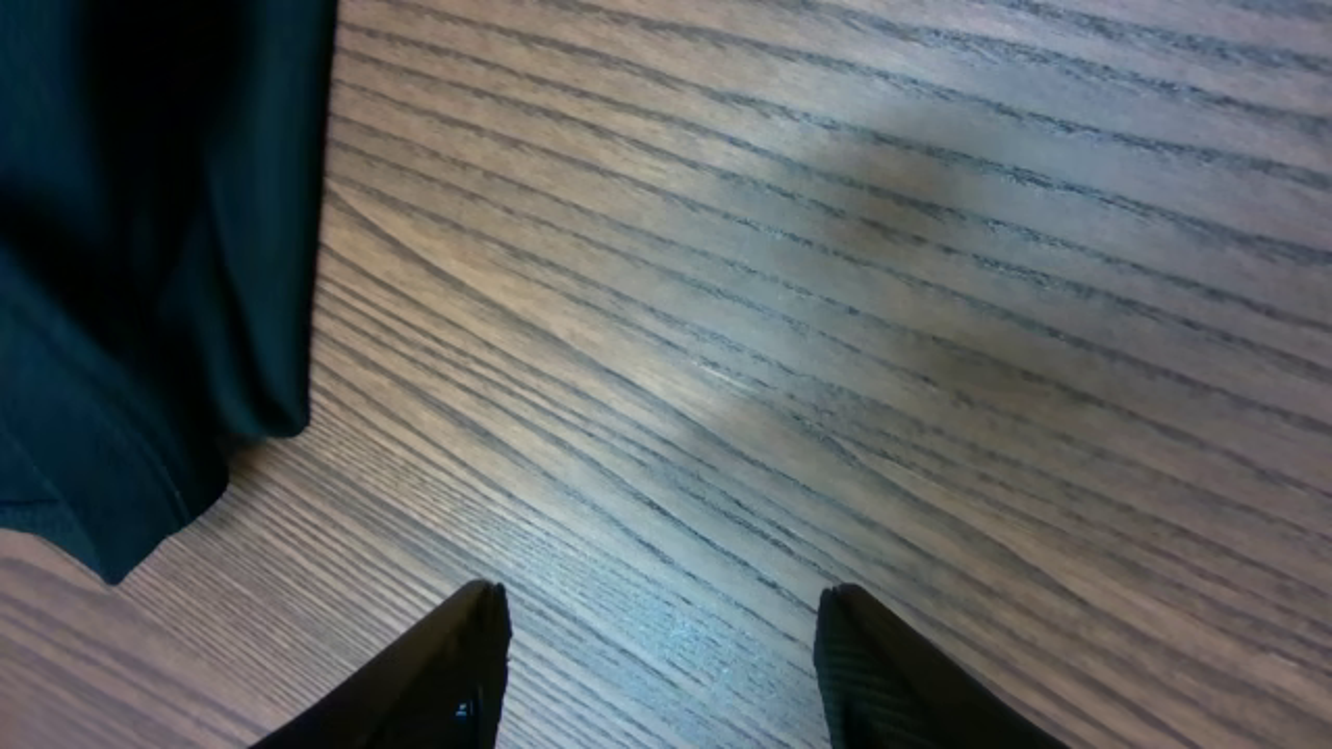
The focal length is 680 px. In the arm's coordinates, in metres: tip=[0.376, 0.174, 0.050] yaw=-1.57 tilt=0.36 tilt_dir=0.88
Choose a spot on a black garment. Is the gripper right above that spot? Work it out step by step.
Black garment: pixel (163, 92)
Spot straight below the gripper: (733, 479)
Error right in the image ≈ -0.150 m
Error up in the image ≈ 0.089 m
Image right, in the arm's axes = (cos(yaw), sin(yaw)) = (cos(-1.57), sin(-1.57)) = (0.001, -1.000)
Image up, in the arm's axes = (-sin(yaw), cos(yaw)) = (1.000, 0.001)
Move = error right · image right + error up · image up = -0.150 · (0.001, -1.000) + 0.089 · (1.000, 0.001) = (0.089, 0.150) m
New position = tip + move = (0.376, 0.174) + (0.089, 0.150) = (0.465, 0.324) m
Length of the move = √(0.089² + 0.150²) = 0.174 m
Lined up (within 0.02 m)? 0.174 ≥ 0.02, so no
